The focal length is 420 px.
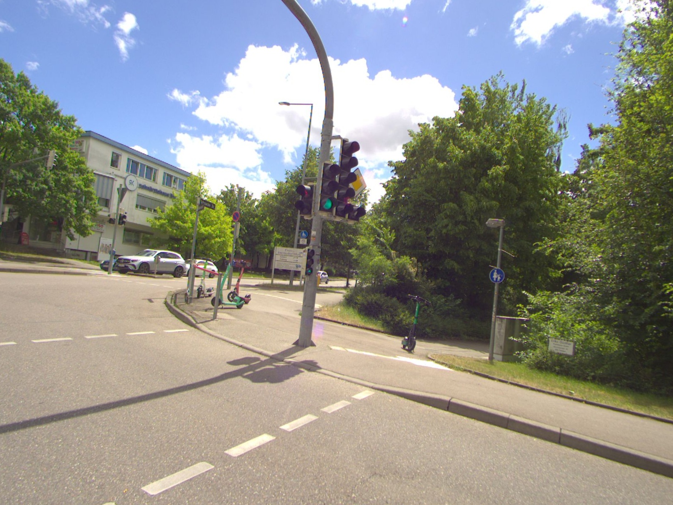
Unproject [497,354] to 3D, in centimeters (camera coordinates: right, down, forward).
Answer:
(487, 296, 1262)

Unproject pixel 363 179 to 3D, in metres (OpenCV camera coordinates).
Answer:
(0.51, -1.36, 8.17)

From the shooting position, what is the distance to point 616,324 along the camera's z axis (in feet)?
30.8

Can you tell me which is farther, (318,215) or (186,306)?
(186,306)

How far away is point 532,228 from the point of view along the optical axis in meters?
22.2

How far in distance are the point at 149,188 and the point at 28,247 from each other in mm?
12099

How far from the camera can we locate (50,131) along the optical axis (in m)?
26.5

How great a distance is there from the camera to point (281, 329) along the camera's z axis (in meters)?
8.65

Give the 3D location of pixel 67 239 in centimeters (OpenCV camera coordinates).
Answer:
(-2315, -109, 3513)

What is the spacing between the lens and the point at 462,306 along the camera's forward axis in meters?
23.2

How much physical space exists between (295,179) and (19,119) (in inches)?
903

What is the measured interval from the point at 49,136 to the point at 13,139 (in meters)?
2.03

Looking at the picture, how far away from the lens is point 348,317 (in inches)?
612

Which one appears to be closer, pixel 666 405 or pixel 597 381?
pixel 666 405

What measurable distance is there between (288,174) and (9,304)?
58.5 feet

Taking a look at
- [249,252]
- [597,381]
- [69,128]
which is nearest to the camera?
[597,381]

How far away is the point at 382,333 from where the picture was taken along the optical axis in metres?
15.1

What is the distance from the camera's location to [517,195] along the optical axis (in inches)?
876

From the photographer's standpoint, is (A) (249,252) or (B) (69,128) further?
(A) (249,252)

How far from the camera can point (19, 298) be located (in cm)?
914

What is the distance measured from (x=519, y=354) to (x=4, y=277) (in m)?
16.4

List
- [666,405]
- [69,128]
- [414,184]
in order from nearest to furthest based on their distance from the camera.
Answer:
[666,405], [414,184], [69,128]

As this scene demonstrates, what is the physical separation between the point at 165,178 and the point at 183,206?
3670 millimetres
